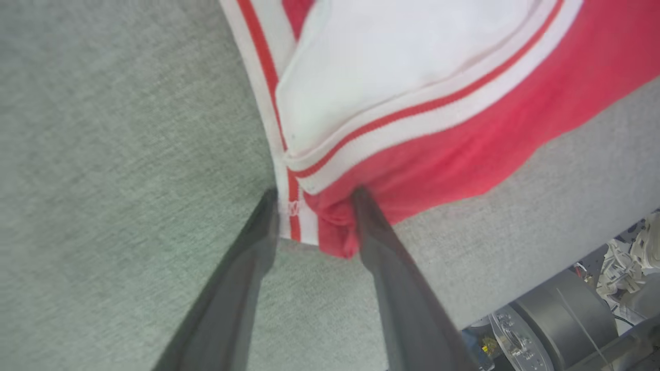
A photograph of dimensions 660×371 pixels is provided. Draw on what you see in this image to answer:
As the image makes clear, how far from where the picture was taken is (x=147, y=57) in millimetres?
73

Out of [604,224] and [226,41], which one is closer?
[226,41]

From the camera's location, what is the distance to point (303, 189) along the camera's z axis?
0.094 metres

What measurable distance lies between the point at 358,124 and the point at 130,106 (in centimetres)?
7.3

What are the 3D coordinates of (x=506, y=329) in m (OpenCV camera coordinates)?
(0.258, 0.224, 0.354)

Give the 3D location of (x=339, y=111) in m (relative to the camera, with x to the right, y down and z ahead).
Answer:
(0.003, -0.022, 0.085)

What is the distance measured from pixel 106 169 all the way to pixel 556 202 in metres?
0.196

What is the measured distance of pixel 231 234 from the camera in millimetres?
97

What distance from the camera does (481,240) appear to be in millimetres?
125

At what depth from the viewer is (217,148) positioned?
8.5 centimetres

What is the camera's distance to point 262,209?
8.7 centimetres

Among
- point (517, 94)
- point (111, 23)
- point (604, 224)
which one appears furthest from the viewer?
point (604, 224)

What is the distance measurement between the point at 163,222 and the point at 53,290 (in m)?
0.060

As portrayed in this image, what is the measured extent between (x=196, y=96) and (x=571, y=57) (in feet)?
0.446

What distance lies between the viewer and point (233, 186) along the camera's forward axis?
90 millimetres

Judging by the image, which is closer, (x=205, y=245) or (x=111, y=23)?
(x=111, y=23)

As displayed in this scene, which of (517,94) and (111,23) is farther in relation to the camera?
(517,94)

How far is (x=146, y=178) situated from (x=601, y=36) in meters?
0.177

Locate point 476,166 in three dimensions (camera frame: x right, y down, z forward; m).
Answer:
(0.060, -0.004, 0.103)

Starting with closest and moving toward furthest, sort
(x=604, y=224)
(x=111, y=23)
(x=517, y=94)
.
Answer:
(x=111, y=23) → (x=517, y=94) → (x=604, y=224)

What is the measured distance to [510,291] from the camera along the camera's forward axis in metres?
0.150

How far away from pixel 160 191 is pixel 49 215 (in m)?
0.042

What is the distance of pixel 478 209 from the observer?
116mm
